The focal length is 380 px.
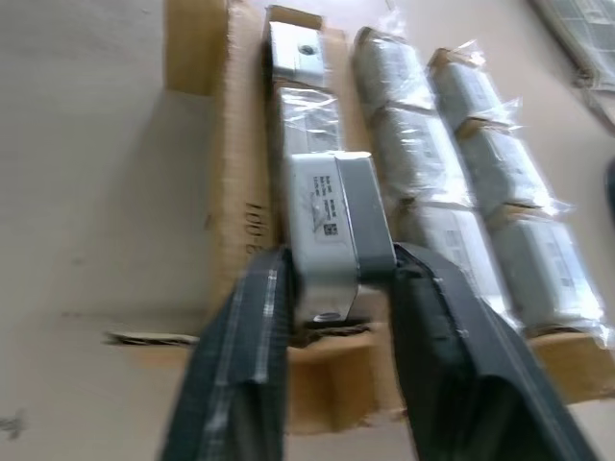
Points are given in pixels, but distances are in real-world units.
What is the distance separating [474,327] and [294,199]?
0.171ft

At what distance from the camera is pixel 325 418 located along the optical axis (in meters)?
0.12

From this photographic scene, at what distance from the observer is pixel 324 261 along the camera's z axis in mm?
88

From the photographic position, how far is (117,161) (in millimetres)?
158

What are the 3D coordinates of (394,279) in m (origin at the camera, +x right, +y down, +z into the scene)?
(0.020, 0.011, 0.086)

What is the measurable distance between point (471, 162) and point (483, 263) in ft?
0.21

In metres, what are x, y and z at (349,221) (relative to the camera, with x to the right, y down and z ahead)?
(0.011, -0.002, 0.093)

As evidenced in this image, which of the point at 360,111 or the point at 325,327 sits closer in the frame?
the point at 325,327

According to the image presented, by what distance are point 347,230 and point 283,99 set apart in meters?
0.07

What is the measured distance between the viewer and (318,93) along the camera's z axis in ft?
0.47

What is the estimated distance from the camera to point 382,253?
0.09 meters

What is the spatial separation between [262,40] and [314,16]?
0.03 metres

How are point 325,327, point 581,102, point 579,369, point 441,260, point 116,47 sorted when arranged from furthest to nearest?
point 581,102
point 116,47
point 579,369
point 325,327
point 441,260

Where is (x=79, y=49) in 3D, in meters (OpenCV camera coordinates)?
(-0.109, -0.088, 0.183)

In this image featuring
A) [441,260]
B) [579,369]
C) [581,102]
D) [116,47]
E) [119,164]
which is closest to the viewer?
[441,260]

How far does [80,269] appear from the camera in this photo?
0.13 metres

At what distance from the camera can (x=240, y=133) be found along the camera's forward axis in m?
0.14

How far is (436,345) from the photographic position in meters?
0.06

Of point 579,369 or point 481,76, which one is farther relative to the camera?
point 481,76

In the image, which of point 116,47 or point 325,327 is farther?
point 116,47

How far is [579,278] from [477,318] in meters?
0.09

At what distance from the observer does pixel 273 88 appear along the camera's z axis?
145mm

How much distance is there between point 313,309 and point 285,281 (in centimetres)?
1.6
